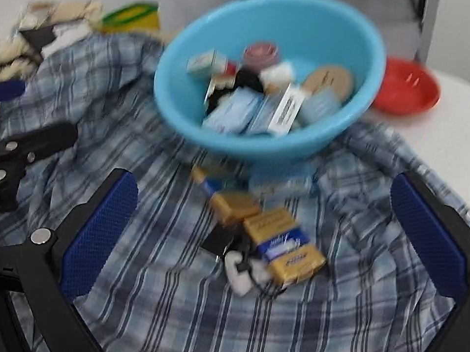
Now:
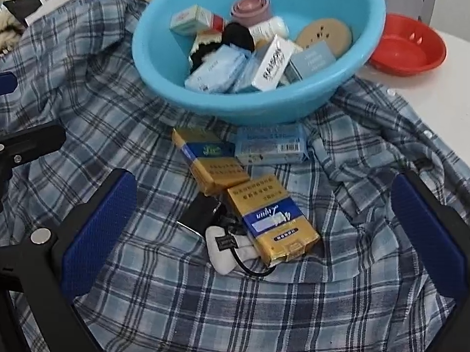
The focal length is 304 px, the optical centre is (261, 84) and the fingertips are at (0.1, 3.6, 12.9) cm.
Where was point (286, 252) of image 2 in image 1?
[297, 274]
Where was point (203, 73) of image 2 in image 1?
[220, 116]
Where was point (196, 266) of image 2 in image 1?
[215, 288]
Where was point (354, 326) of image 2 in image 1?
[357, 338]
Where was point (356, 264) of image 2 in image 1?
[358, 284]
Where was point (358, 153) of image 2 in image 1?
[359, 187]
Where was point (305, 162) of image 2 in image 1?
[312, 196]
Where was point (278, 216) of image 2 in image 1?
[289, 243]
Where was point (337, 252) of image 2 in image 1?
[342, 274]
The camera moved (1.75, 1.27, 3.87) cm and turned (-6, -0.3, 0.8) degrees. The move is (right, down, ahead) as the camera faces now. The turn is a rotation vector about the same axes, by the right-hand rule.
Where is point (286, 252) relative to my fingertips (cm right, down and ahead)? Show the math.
Match in image 1: (297, 274)
Lens distortion: too large to triangulate
Estimated depth ≈ 23.4 cm
Right of the camera ≈ 2.2 cm
Down from the camera ≈ 14.6 cm
From the fingertips = (right, down, depth) − fingertips = (2.2, 14.6, 23.4) − (0.1, 3.6, 12.9) = (2.1, 11.0, 10.5) cm
Between the fingers? no
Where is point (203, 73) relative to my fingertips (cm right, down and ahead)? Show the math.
Match in image 1: (220, 116)
Lens distortion: small
Corrected for the turn = (220, 116) rotated by (6, 0.3, -0.8) degrees = (222, 85)
Disparity in x = 222 − 203 = 19 px
Pixels from centre = 222 − 261 = -39 px
Depth = (focal length × move right − pixels from centre × move ahead) ÷ disparity = (304 × 1.75 − (-39) × 3.87) ÷ 19 = (532 − (-150.93)) ÷ 19 = 682.93 ÷ 19 = 35.9 cm
Right of the camera = (x − centre x) × depth ÷ focal length = (203 − 261) × 35.9 ÷ 304 = -6.8 cm
Down from the camera = (y − centre y) × depth ÷ focal length = (73 − 84) × 35.9 ÷ 304 = -1.3 cm
From the fingertips = (right, down, depth) − fingertips = (-6.8, -1.3, 35.9) − (0.1, 3.6, 12.9) = (-6.9, -4.9, 23.0) cm
Between the fingers? no
